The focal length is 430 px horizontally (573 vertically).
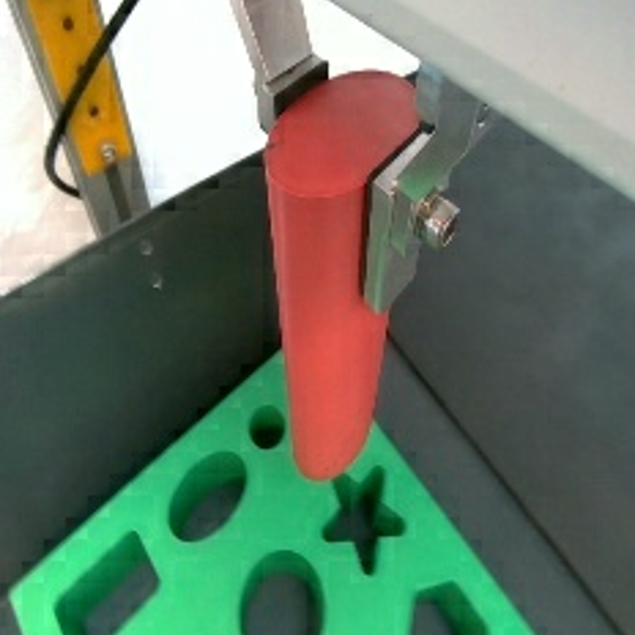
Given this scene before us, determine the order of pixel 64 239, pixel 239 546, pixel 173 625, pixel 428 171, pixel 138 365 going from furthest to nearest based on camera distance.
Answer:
pixel 64 239, pixel 138 365, pixel 239 546, pixel 173 625, pixel 428 171

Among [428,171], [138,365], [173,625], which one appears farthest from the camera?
[138,365]

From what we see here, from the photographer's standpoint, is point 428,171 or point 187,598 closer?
point 428,171

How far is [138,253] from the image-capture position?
265mm

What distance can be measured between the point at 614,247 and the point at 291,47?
0.966 ft

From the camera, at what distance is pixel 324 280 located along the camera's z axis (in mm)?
138

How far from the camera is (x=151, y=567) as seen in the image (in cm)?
29.9

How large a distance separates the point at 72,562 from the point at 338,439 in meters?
0.178

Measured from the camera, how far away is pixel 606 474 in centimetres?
31.3

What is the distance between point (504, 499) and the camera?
35.0 centimetres

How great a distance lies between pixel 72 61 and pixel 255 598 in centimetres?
27.8

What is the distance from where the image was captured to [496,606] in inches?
10.51

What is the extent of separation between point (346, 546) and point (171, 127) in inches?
12.48

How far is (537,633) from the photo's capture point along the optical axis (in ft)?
1.010

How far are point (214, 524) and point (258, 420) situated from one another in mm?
66

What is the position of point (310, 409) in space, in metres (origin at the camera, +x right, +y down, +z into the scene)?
(-0.003, 0.031, 0.193)

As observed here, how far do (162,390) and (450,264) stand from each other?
25.3 centimetres

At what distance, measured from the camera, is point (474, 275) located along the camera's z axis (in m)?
0.367

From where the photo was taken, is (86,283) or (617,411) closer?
(86,283)

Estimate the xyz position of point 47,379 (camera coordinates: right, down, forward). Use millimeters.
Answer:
(-163, 28, 257)

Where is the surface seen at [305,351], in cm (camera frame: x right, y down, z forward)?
(-0.5, 1.0, 16.6)

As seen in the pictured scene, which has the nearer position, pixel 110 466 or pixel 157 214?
pixel 157 214

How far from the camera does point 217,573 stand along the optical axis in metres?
0.262
